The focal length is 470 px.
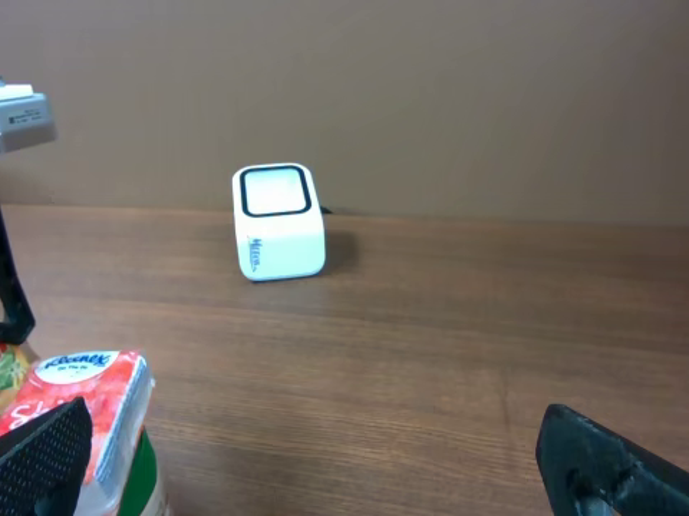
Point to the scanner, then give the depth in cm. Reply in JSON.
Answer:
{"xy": [279, 220], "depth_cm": 47.0}

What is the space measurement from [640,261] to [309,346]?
1.232 ft

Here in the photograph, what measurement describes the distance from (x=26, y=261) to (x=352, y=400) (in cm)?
43.2

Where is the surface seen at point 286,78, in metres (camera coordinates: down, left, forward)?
(-0.216, 0.071, 0.554)

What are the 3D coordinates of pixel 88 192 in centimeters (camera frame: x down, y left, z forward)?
(-9.7, 38.1, 66.4)

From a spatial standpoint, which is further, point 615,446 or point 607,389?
point 607,389

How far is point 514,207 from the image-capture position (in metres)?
0.602

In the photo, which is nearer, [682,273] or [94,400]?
[94,400]

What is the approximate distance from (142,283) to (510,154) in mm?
447

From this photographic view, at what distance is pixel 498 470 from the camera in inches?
11.34

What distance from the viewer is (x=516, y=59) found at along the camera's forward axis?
0.517 metres

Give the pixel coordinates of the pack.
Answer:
(89,394)

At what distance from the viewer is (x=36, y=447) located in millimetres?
74

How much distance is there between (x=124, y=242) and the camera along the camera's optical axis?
561 mm

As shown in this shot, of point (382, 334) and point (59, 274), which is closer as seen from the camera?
point (382, 334)

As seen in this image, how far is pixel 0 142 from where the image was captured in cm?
21.0

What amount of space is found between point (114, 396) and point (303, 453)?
0.479 feet

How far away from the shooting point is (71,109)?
0.602 m

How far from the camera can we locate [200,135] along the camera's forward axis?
1.971ft
